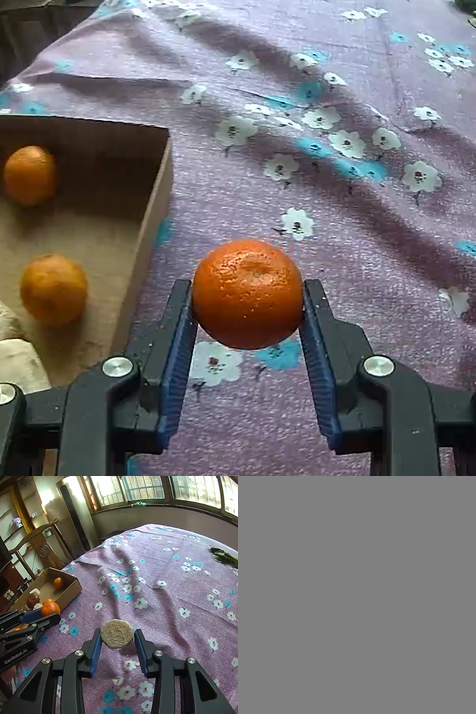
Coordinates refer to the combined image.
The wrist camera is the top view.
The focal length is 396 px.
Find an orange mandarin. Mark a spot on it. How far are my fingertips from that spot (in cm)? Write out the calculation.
Where the fingertips would meet: at (247, 291), depth ≈ 13.1 cm
Orange mandarin: at (248, 291), depth ≈ 10.4 cm
Forward = object depth − fingertip depth = 10.4 − 13.1 = -2.7 cm
Right of the fingertips ≈ 0.0 cm
Down from the fingertips ≈ -0.7 cm
Straight-line distance = √(forward² + right² + down²) = √((-2.7)² + 0.0² + (-0.7)²) = 2.8 cm
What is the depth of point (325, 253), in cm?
21.2
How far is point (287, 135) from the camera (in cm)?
25.5
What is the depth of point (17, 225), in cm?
20.5
